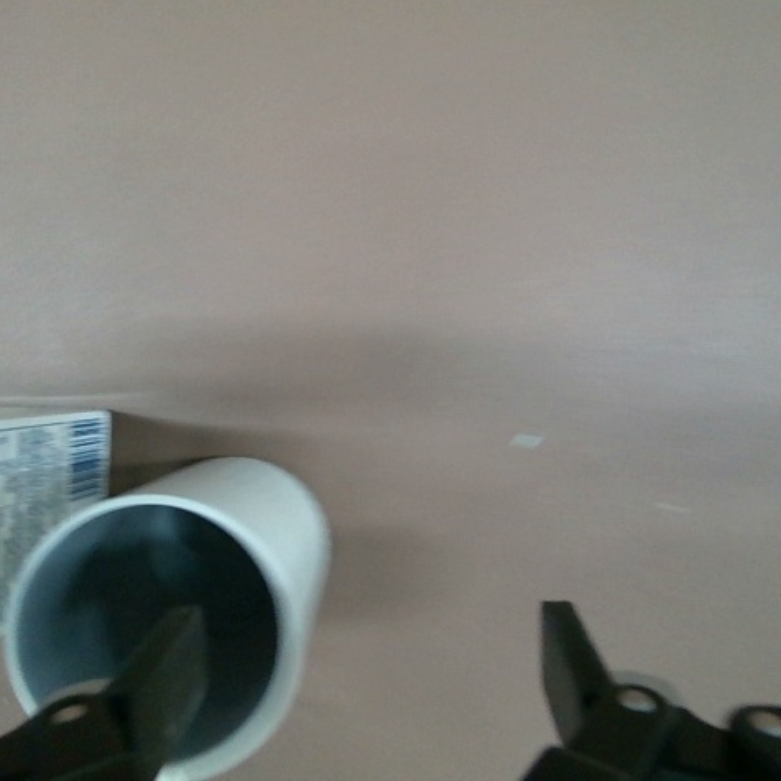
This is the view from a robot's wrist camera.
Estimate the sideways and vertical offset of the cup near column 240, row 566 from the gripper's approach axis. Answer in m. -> 0.059 m left; 0.022 m down.
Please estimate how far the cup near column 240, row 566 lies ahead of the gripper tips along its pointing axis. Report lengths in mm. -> 91 mm.
